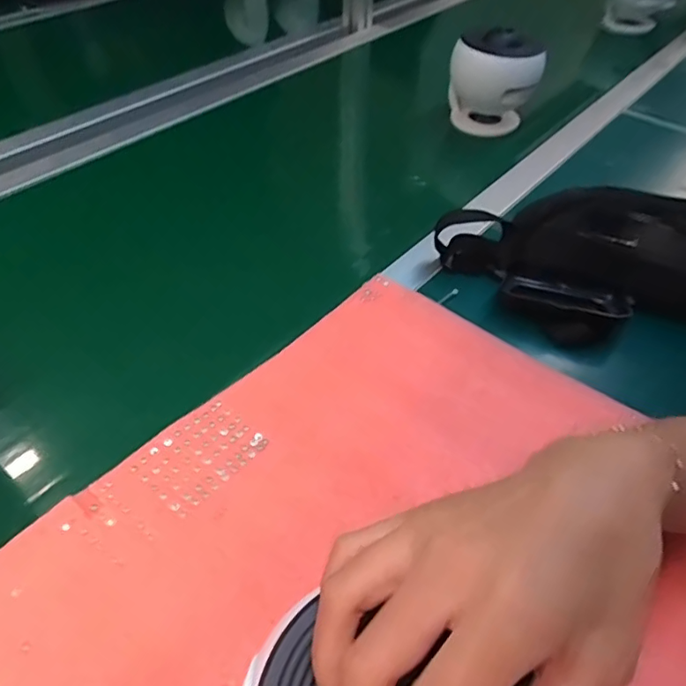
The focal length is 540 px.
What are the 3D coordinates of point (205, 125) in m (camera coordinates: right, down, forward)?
(-0.275, -0.435, 1.080)

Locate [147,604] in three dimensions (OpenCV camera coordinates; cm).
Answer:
(-11.3, 15.1, 31.1)

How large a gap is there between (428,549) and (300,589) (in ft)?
0.557

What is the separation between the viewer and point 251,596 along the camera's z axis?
1.031 feet

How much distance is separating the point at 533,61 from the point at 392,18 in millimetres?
641

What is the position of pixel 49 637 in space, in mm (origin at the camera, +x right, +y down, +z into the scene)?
(-162, 163, 298)

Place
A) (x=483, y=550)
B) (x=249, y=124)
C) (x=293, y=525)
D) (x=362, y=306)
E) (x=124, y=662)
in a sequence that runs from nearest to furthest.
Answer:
(x=483, y=550)
(x=124, y=662)
(x=293, y=525)
(x=362, y=306)
(x=249, y=124)

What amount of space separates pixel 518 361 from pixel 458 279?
0.394 ft

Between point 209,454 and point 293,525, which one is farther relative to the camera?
point 209,454

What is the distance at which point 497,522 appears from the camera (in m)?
0.181

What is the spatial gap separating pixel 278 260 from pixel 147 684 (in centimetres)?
105.8

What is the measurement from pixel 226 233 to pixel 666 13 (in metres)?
0.939

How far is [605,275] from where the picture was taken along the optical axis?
48.6 cm

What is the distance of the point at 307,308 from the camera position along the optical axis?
131.2 cm

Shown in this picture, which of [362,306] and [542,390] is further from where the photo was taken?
[362,306]

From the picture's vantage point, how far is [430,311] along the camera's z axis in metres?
0.466

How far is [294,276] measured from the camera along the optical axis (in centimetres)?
128.5

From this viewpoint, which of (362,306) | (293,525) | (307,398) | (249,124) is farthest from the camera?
(249,124)

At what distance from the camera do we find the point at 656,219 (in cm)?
48.9

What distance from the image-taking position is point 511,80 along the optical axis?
0.642m

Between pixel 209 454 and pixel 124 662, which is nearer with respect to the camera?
pixel 124 662

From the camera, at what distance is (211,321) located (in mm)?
1365

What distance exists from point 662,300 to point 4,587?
0.540 metres
